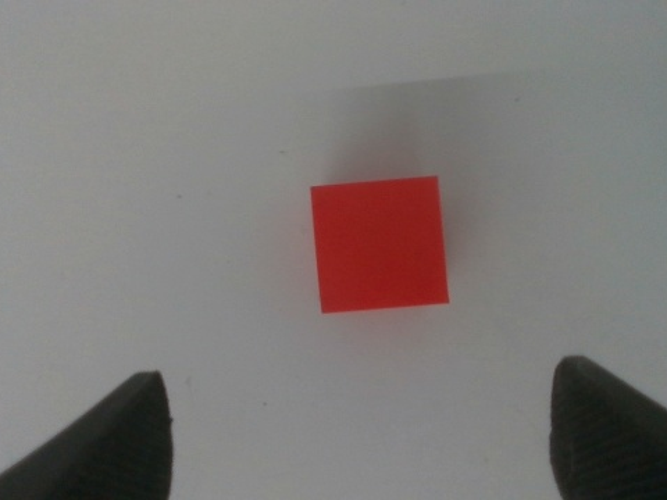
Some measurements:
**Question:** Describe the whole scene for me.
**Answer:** The camera looks down on a plain, pale grey or white surface with a single red block near the middle, turned slightly and surrounded by soft shadow. Two dark, blurry gripper fingers poke in at the lower left and lower right corners. The surface has a few tiny specks but is otherwise empty.

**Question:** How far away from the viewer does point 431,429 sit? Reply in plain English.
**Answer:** The depth of point 431,429 is 28.6 centimetres.

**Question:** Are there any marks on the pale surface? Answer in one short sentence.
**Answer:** Yes, a few small dark specks are scattered across it.

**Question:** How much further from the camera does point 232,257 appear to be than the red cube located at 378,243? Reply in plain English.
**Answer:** From the viewpoint, point 232,257 is farther than the red cube located at 378,243 by approximately 5.4 centimetres.

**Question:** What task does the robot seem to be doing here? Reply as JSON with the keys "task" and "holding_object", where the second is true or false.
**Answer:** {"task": "moving in to pick up an object from the surface", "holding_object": false}

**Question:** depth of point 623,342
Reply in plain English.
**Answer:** The range from the camera to point 623,342 is 28.3 centimetres.

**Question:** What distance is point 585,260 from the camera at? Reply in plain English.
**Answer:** The camera depth at point 585,260 is 28.5 centimetres.

